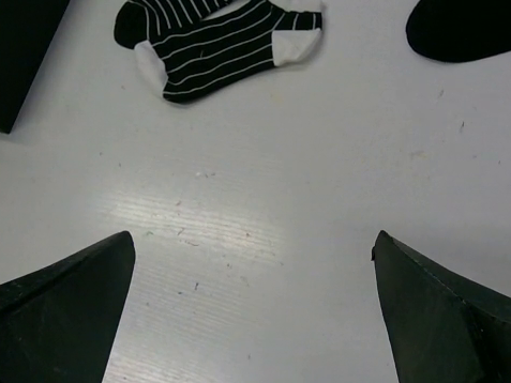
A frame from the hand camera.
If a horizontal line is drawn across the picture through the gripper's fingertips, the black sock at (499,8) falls above it.
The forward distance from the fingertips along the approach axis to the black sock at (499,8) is 29.9cm.
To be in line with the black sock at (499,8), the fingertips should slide 21.8cm to the right.
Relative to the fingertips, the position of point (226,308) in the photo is lower.
